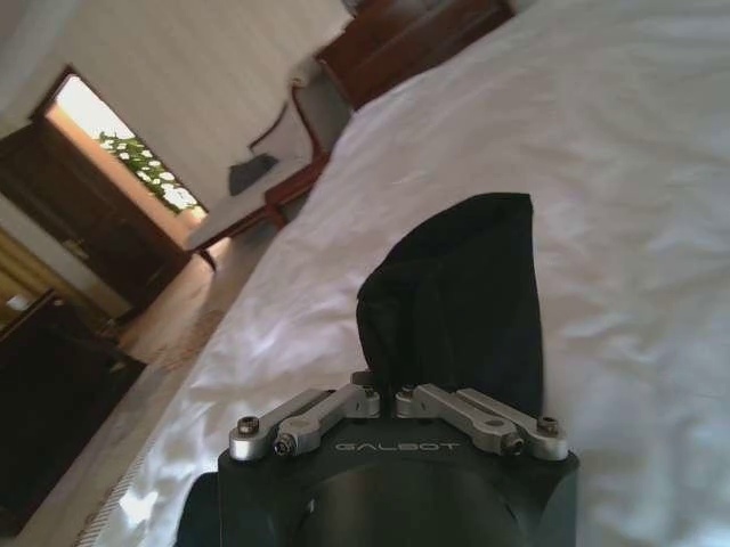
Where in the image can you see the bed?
(615, 171)

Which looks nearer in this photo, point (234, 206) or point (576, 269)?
point (576, 269)

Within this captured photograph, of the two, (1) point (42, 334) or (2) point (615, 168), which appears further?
(1) point (42, 334)

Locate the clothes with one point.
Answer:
(457, 298)

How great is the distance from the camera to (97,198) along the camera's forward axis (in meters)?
4.521

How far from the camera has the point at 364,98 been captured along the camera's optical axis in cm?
300.2

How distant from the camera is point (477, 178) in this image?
0.653 meters

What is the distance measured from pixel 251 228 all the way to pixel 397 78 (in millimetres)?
2082

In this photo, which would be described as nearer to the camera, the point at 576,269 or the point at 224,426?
the point at 576,269

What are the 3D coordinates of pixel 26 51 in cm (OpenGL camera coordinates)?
(-285.2, 193.8, -381.2)

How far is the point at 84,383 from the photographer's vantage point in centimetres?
313.9

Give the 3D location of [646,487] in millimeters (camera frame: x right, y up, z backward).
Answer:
(163, -120, -253)

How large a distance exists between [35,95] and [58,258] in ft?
4.971

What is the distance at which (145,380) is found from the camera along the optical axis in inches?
116.09

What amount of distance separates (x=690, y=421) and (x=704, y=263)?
0.136m

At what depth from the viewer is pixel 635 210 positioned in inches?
16.45

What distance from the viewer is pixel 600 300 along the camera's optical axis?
37.3 cm

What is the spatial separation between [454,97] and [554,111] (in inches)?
16.15

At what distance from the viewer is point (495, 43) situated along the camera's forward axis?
1.170 m
